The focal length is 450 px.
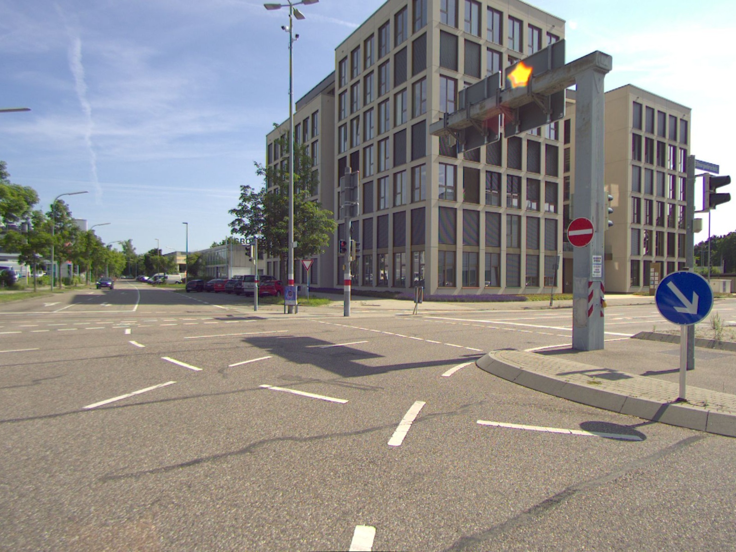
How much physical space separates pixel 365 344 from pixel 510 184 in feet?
121

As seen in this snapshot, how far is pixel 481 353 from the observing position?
7.66 meters

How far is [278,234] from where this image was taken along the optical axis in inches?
1288

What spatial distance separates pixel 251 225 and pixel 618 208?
42.7m

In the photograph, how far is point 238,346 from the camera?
9.20m

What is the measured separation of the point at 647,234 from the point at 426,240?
34.4m

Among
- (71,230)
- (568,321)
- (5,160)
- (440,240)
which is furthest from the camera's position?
(71,230)

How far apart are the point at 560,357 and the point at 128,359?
7.12 meters

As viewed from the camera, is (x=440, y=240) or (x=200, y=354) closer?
(x=200, y=354)

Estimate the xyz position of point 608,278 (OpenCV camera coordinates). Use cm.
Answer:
(2837, 22, 5387)

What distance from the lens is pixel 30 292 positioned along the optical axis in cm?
3057

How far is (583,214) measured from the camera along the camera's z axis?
31.0ft

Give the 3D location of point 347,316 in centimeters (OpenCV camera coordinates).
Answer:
(-81, 150, 1763)

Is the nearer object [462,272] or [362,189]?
[462,272]

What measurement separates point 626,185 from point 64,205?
61.3 m

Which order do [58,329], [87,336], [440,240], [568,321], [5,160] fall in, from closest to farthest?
[87,336], [58,329], [568,321], [5,160], [440,240]

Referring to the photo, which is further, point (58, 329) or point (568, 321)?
point (568, 321)

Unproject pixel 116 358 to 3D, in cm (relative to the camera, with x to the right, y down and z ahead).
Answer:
(-419, 132, 747)

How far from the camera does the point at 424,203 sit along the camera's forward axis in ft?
124

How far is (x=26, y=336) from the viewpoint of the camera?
10.6 metres

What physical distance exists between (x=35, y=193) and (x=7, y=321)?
15463mm

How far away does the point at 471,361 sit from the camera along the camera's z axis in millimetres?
7553

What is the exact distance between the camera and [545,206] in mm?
45298
